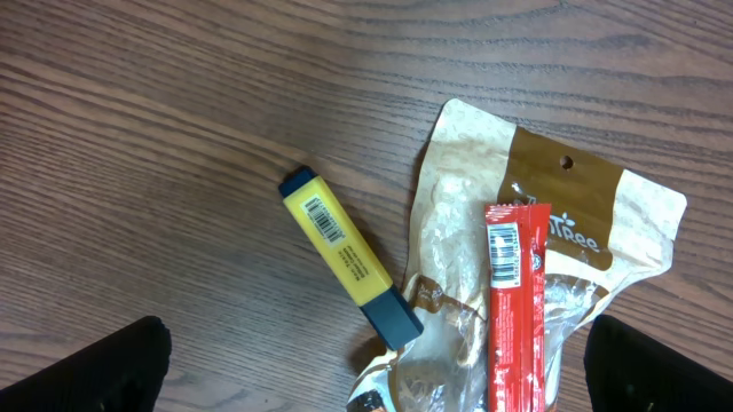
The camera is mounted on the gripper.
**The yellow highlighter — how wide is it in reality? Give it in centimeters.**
2.4 centimeters

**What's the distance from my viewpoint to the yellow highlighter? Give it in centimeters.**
20.4 centimeters

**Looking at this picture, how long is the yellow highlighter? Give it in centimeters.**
11.6 centimeters

